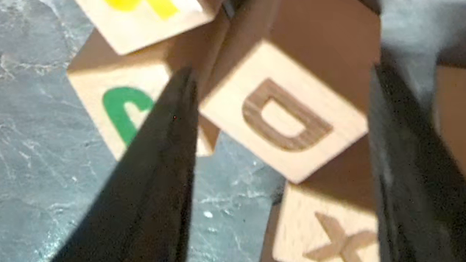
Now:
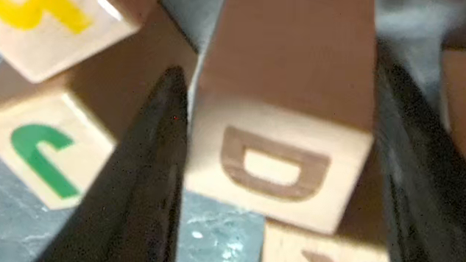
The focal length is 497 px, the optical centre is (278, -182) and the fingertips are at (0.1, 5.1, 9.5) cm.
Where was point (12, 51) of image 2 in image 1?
[108, 28]
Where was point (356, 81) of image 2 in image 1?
[359, 66]
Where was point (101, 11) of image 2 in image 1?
[187, 3]
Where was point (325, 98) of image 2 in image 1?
[333, 70]
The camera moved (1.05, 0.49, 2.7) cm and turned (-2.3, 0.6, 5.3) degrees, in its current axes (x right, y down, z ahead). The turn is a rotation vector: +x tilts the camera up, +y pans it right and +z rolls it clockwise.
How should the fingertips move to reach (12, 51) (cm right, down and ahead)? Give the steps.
In image 1: (108, 28)
Lens distortion: small
Without the rotation = (108, 28) rotated by (2.3, -0.6, -5.3) degrees = (124, 20)
Disparity in x = 124 - 12 = 112 px
Pixels from centre = 124 - 278 = -154 px
Depth = (focal length × move right - pixels from centre × move ahead) / disparity = (497 × 1.05 - (-154) × 2.7) / 112 = (521.85 - (-415.8)) / 112 = 937.65 / 112 = 8.4 cm
Right of the camera ≈ -4.5 cm
Down from the camera ≈ 3.7 cm
From the fingertips = (right, down, depth) - fingertips = (-4.5, 3.7, 8.4) - (0.1, 5.1, 9.5) = (-4.6, -1.4, -1.1) cm
Between the fingers? maybe
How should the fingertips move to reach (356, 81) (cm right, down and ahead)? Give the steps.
In image 1: (359, 66)
Lens distortion: small, but non-square pixels can throw off triangulation
Depth by eye ≈ 8.6 cm
Right of the camera ≈ 1.4 cm
Down from the camera ≈ 4.3 cm
From the fingertips = (right, down, depth) - fingertips = (1.4, 4.3, 8.6) - (0.1, 5.1, 9.5) = (1.3, -0.8, -0.9) cm
Between the fingers? maybe
